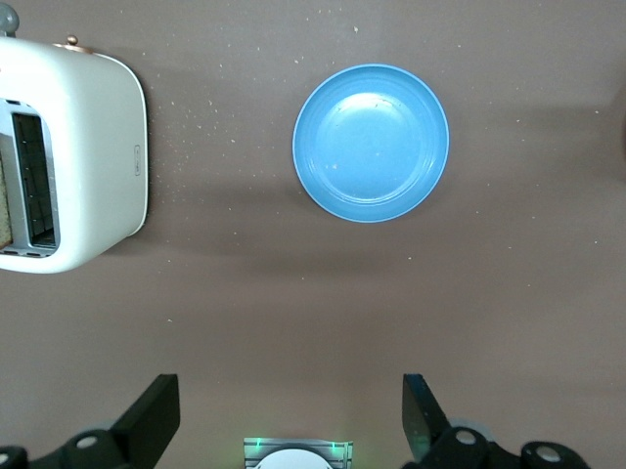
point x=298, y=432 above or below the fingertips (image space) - below
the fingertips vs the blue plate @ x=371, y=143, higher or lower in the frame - lower
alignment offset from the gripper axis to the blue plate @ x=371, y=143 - right: 8 centimetres, then up: 16 centimetres
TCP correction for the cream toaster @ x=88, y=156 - left: 21 centimetres, then up: 12 centimetres
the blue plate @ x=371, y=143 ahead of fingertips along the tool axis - 35 centimetres
